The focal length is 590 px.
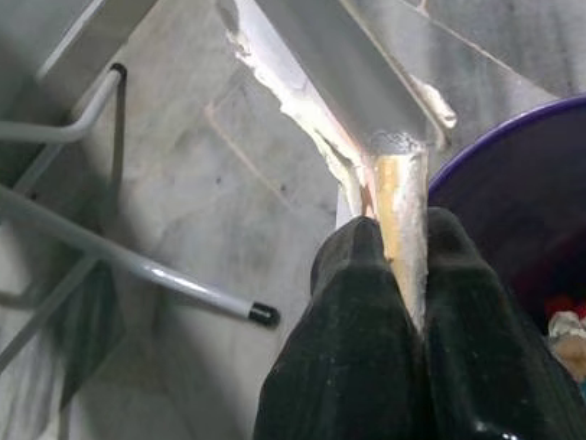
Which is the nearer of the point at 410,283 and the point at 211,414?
the point at 410,283

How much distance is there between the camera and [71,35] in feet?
3.664

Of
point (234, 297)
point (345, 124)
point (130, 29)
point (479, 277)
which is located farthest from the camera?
point (130, 29)

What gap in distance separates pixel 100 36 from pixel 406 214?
1186 mm

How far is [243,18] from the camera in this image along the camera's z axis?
0.425 feet

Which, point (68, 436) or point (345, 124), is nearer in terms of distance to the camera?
point (345, 124)

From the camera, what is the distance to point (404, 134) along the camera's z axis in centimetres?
8.9

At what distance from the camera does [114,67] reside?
1163mm

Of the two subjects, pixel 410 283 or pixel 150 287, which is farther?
pixel 150 287

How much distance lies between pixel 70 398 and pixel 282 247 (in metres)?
0.482

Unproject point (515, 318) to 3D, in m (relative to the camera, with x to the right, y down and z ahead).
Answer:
(0.025, 0.011, 0.064)

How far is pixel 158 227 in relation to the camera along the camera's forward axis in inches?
39.94

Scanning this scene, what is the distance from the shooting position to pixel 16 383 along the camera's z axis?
1138 millimetres

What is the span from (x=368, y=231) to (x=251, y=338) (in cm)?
80.5

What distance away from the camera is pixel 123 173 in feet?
3.586

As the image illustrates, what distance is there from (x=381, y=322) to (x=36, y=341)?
119.0 centimetres

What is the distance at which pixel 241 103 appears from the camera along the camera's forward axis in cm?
97.2

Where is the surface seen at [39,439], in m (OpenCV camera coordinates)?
(-0.435, 0.379, 1.062)

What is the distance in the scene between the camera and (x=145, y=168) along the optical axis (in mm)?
1065

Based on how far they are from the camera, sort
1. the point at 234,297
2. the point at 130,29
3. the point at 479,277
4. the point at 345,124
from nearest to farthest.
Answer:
1. the point at 479,277
2. the point at 345,124
3. the point at 234,297
4. the point at 130,29

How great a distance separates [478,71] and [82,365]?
31.81 inches

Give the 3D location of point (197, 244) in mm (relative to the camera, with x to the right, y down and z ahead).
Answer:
(-155, 40, 961)

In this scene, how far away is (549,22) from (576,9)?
0.117ft
